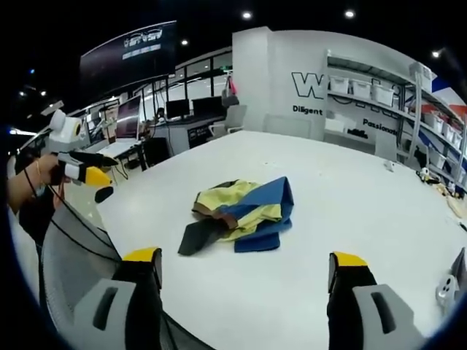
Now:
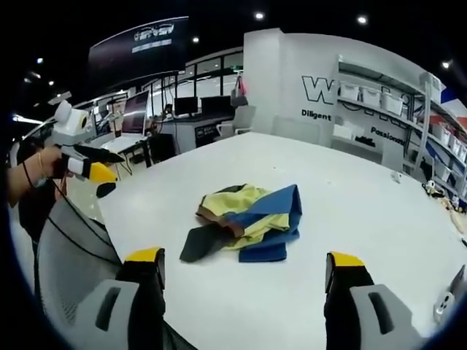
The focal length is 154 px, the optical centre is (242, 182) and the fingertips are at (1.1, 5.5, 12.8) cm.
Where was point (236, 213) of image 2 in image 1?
[228, 206]
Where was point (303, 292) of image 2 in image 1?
[298, 280]
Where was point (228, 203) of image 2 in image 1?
[221, 198]
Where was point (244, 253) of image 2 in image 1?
[238, 243]
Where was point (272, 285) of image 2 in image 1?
[267, 273]
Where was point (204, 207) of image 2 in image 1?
[199, 203]
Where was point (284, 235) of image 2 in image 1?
[277, 225]
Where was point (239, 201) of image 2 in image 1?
[232, 195]
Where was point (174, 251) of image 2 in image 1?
[173, 247]
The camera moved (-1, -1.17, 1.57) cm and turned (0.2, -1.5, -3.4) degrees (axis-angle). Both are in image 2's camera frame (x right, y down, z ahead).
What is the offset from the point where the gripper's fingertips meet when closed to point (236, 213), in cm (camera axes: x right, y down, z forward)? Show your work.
In image 1: (228, 206)
Lens distortion: small
With the camera's turn undone = (228, 206) rotated by (-0.2, 1.5, 3.4) degrees = (231, 206)
Shift in y = 206 - 213 = -7 px, too small to triangulate
Depth by eye ≈ 27.4 cm
Right of the camera = (x - centre x) · depth / focal length = (236 - 242) · 27.4 / 154 = -1.1 cm
Down from the camera = (y - centre y) · depth / focal length = (213 - 182) · 27.4 / 154 = 5.5 cm
From the fingertips = (right, down, depth) - fingertips = (-1.1, 5.5, 27.4) - (1.1, 5.5, 12.8) = (-2.2, 0.0, 14.6) cm
Would the fingertips close on that exact spot? no
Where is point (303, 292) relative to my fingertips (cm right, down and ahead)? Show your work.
In image 1: (298, 280)
Lens distortion: too large to triangulate
Depth by eye ≈ 19.2 cm
Right of the camera ≈ 10.1 cm
Down from the camera ≈ 18.2 cm
From the fingertips = (right, down, depth) - fingertips = (10.1, 18.2, 19.2) - (1.1, 5.5, 12.8) = (9.0, 12.7, 6.4) cm
Would the fingertips close on that exact spot? no
